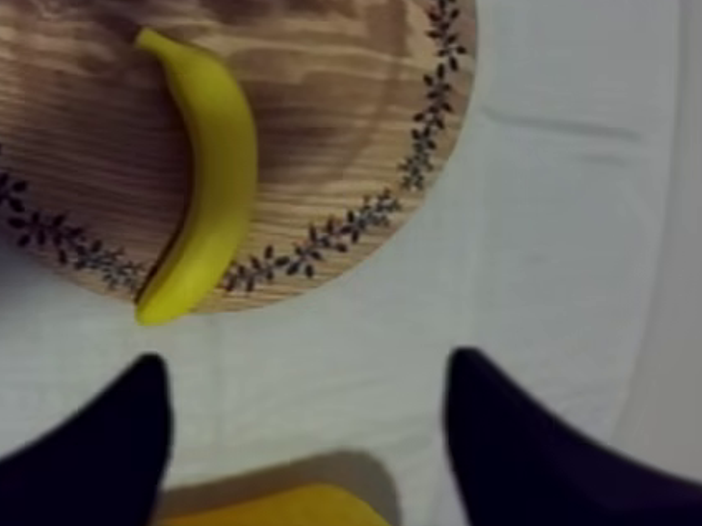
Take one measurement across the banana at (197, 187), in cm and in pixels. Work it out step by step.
Physical size ≈ 12.3 cm
Edges: (197, 48), (197, 303)
Size in pixels = 303 − 48 = 255 px
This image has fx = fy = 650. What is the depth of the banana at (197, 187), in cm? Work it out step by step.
Distance from the camera = focal length × physical size / size in pixels = 650 × 12.3 / 255 = 31.4 cm
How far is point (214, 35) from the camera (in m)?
0.315
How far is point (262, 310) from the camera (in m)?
0.363
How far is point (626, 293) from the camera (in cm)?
47.4
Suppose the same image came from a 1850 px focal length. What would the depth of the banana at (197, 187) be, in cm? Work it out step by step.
Distance from the camera = focal length × physical size / size in pixels = 1850 × 12.3 / 255 = 89.2 cm
